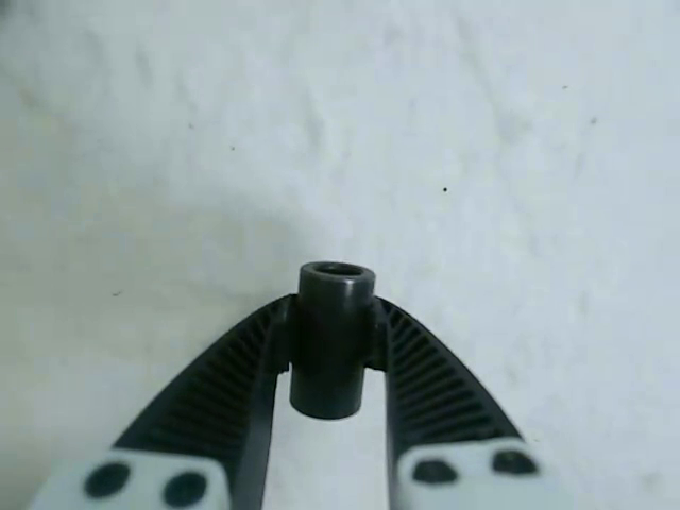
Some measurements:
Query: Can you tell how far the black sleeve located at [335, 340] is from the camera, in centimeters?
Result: The depth is 11.9 centimeters.
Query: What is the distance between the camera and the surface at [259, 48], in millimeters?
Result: Maybe 144 millimeters.
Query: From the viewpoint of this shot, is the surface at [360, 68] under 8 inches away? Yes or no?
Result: Yes
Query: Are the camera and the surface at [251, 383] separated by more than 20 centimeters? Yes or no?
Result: No
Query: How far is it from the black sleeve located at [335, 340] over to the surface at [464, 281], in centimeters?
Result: My estimate is 5.8 centimeters.
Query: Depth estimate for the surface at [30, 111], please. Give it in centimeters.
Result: The camera is 13.9 centimeters from the surface at [30, 111].
